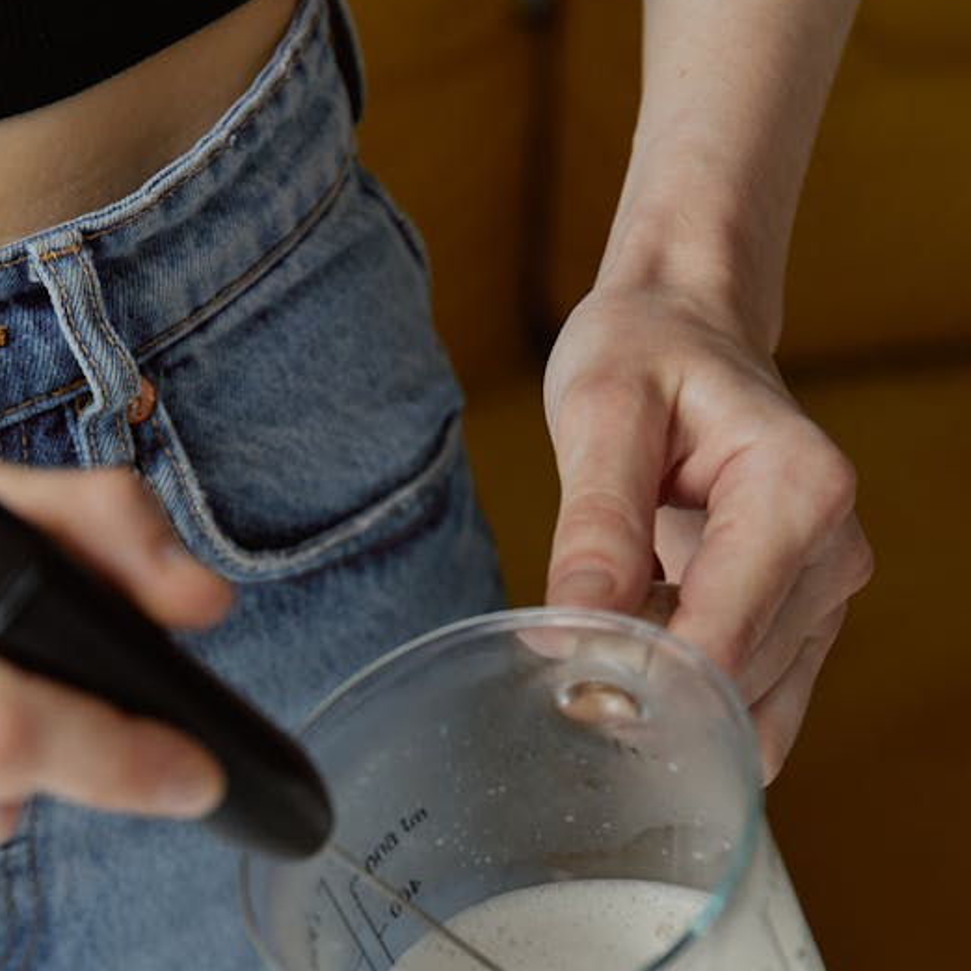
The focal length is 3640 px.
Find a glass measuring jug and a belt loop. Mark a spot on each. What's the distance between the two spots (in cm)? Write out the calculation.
Glass measuring jug: pixel (618, 962), depth ≈ 75.2 cm
Belt loop: pixel (93, 354), depth ≈ 81.6 cm
Difference in the image plane ≈ 17.8 cm
Depth difference = 81.6 − 75.2 = 6.4 cm
Distance = √(difference in the image plane² + depth difference²) = √(17.8² + 6.4²) = 18.9 cm
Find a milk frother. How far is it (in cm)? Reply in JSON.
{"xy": [138, 678], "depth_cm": 61.6}
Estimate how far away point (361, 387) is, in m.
0.906
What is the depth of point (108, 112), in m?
0.844
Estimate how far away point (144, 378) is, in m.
0.835
